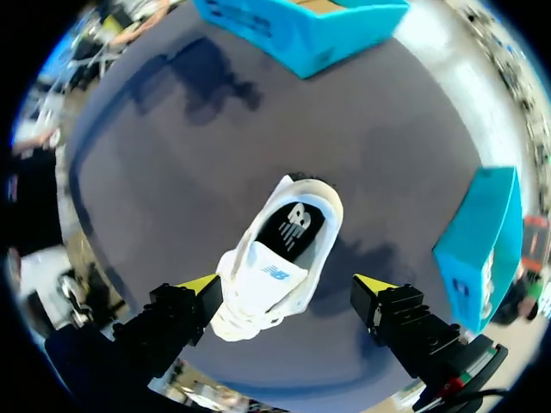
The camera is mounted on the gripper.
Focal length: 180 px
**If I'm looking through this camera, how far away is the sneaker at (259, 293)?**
17.4 cm.

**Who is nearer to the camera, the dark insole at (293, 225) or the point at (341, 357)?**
The dark insole at (293, 225).

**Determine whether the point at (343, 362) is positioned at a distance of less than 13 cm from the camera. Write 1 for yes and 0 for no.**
0

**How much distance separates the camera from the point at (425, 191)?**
27.2 cm.

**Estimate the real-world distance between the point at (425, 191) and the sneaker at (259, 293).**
33.4 cm.

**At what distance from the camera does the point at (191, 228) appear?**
26.6 cm.

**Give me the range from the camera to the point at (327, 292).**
28.5 cm.

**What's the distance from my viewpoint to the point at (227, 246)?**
27.1 cm.

